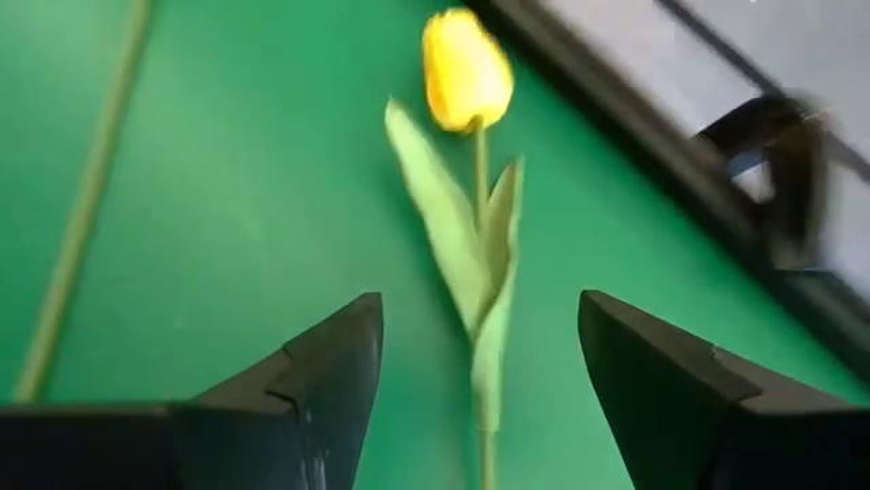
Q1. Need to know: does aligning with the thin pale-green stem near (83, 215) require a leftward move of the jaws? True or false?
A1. true

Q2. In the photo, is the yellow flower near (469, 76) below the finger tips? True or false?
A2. false

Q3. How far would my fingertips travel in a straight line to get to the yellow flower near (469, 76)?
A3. 10 cm

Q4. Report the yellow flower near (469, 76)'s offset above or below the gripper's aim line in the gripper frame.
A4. 6 cm up

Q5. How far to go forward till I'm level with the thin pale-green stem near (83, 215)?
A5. 6 cm

